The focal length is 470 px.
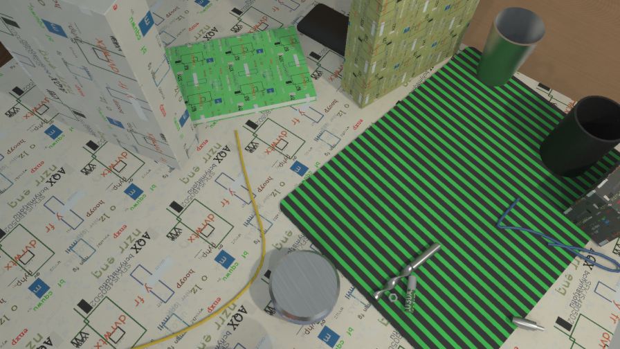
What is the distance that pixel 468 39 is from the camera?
103.0 centimetres

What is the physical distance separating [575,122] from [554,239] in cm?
15.2

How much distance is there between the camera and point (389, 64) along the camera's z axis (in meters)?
0.65

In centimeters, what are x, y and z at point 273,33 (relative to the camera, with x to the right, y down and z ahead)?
(-5.8, -22.6, 75.6)

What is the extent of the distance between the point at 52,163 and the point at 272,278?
36.1 centimetres

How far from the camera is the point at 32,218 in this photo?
622 millimetres

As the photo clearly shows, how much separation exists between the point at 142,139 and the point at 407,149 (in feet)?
1.20

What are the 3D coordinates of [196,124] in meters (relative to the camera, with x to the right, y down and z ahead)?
(-0.167, -0.074, 0.691)

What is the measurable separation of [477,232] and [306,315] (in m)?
0.26

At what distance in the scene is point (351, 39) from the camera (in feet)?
2.05

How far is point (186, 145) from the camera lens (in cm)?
64.2

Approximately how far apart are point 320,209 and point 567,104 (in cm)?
41.9

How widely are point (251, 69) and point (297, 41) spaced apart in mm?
91

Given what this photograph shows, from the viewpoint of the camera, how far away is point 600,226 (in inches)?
23.34

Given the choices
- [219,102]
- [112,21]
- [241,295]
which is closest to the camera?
[112,21]

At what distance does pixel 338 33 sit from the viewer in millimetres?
765

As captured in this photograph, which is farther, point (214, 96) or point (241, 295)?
point (214, 96)

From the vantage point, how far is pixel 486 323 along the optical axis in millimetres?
568

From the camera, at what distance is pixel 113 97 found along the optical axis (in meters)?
0.54

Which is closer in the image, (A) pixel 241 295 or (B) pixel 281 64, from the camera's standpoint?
(A) pixel 241 295

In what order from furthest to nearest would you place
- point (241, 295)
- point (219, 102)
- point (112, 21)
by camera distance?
1. point (219, 102)
2. point (241, 295)
3. point (112, 21)

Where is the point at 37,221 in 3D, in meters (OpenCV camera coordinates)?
(-0.360, 0.062, 0.620)

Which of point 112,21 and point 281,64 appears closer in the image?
point 112,21
